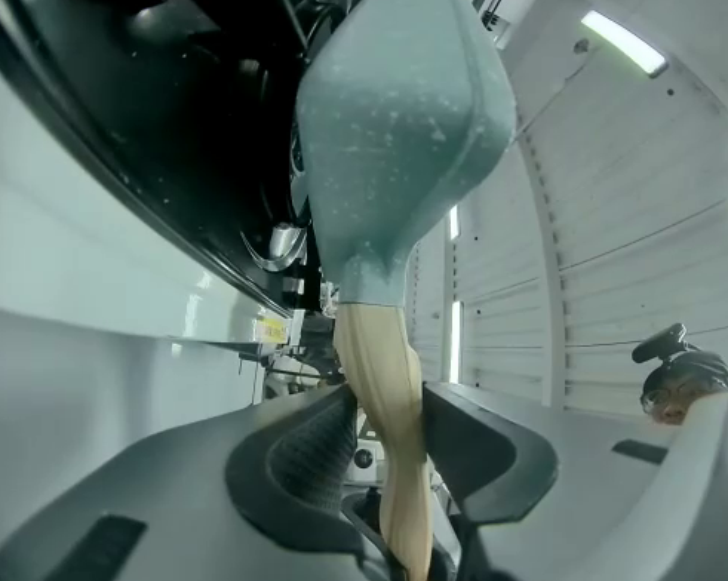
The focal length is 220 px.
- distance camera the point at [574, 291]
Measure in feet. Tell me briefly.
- The point at [574, 291] sits 4.9 feet from the camera.
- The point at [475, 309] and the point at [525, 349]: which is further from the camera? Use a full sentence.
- Checking the point at [475, 309] against the point at [525, 349], the farther from the camera turns out to be the point at [475, 309].
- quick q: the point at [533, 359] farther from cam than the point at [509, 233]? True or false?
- false
